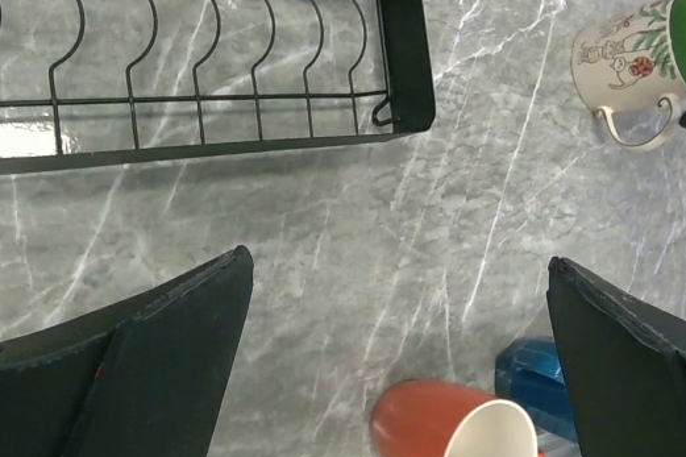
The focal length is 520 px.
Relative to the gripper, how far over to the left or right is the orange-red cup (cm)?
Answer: Right by 5.6cm.
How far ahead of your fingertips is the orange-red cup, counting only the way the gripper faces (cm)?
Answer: 1.9cm.
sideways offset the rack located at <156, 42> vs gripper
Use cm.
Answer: Left by 15.8cm.
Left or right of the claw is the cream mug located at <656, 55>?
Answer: Right.
